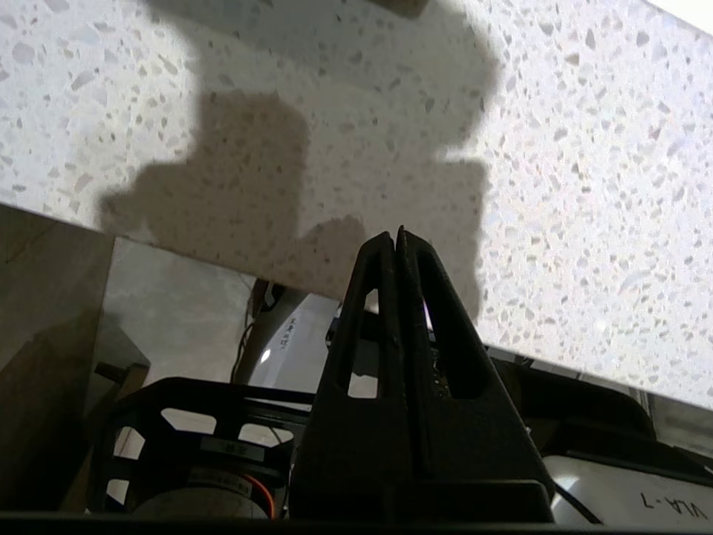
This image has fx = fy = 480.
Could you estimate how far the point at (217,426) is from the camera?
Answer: About 30.7 cm.
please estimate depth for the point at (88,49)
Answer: About 13.7 cm.
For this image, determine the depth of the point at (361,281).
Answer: About 11.8 cm.
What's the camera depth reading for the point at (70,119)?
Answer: About 14.5 cm.
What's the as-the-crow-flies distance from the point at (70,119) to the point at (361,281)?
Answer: About 10.3 cm.
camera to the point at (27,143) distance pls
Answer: About 14.7 cm.
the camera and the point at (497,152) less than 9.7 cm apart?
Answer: No.
